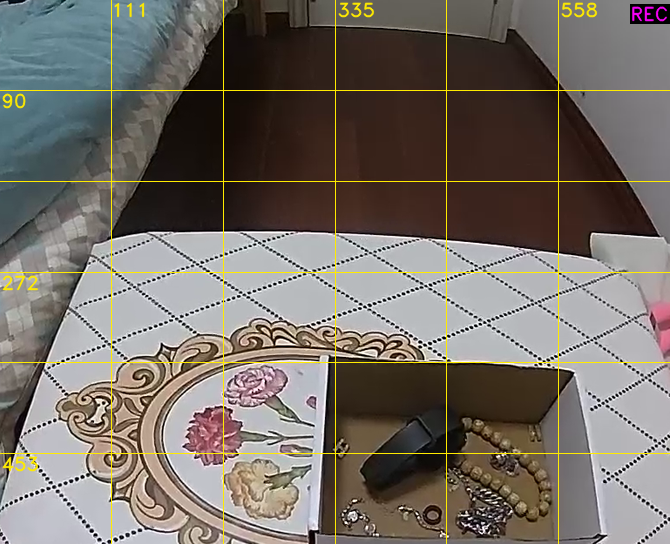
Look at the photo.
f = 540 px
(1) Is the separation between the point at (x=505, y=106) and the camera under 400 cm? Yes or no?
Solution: yes
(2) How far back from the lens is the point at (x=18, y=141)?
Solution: ~46 cm
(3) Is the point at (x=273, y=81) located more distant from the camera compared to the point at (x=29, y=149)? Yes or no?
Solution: yes
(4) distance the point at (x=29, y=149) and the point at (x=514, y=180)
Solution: ~122 cm
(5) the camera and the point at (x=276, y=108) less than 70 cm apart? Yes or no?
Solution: no
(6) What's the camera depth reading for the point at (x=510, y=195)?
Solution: ~135 cm
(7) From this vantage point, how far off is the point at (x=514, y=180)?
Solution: ~140 cm
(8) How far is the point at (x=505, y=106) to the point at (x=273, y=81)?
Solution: ~78 cm
